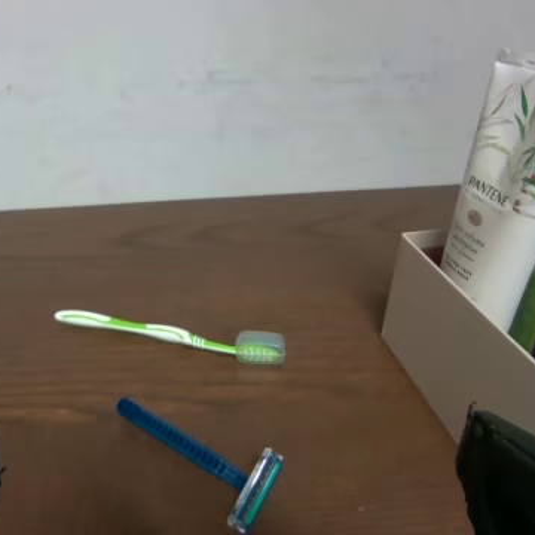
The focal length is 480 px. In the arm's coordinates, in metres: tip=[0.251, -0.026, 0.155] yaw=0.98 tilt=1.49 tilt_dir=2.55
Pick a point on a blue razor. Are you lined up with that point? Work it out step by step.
Blue razor: at (253, 485)
Where the gripper would land, going straight down: below the image
Error right in the image ≈ 0.021 m
Error up in the image ≈ 0.098 m
Image right, in the arm's axes = (cos(yaw), sin(yaw)) = (cos(0.98), sin(0.98)) = (0.557, 0.830)
Image up, in the arm's axes = (-sin(yaw), cos(yaw)) = (-0.830, 0.557)
Move = error right * image right + error up * image up = 0.021 * (0.557, 0.830) + 0.098 * (-0.830, 0.557) = (-0.070, 0.072) m
Goal = tip + move = (0.251, -0.026) + (-0.070, 0.072) = (0.181, 0.046) m
Distance to move = sqrt((-0.070)^2 + 0.072^2) = 0.100 m
Lined up (within 0.02 m)? 0.100 >= 0.02, so no
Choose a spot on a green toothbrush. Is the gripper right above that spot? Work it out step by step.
Green toothbrush: at (260, 347)
Where the gripper would land, going straight down: below the image
Error right in the image ≈ 0.034 m
Error up in the image ≈ 0.212 m
Image right, in the arm's axes = (cos(yaw), sin(yaw)) = (cos(0.98), sin(0.98)) = (0.557, 0.830)
Image up, in the arm's axes = (-sin(yaw), cos(yaw)) = (-0.830, 0.557)
Move = error right * image right + error up * image up = 0.034 * (0.557, 0.830) + 0.212 * (-0.830, 0.557) = (-0.157, 0.146) m
Goal = tip + move = (0.251, -0.026) + (-0.157, 0.146) = (0.094, 0.120) m
Distance to move = sqrt((-0.157)^2 + 0.146^2) = 0.214 m
Lined up (within 0.02 m)? 0.214 >= 0.02, so no
